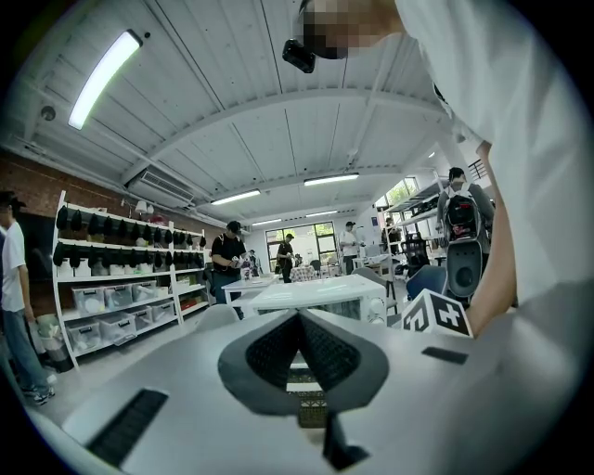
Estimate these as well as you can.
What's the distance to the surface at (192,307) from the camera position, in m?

about 2.64 m

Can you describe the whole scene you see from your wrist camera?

I see a bright workshop-like room with a white arched ceiling, long ceiling lights and several people standing around white tables. On the left, white shelves against a brick wall hold rows of dark items and clear plastic bins. A person in a white top is close by on the right, near a white block with black markings.

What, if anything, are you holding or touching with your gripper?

Nothing that I can see

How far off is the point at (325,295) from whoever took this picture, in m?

about 0.41 m

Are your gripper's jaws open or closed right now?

Partly open, with the tips close together

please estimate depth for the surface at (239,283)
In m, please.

about 1.82 m

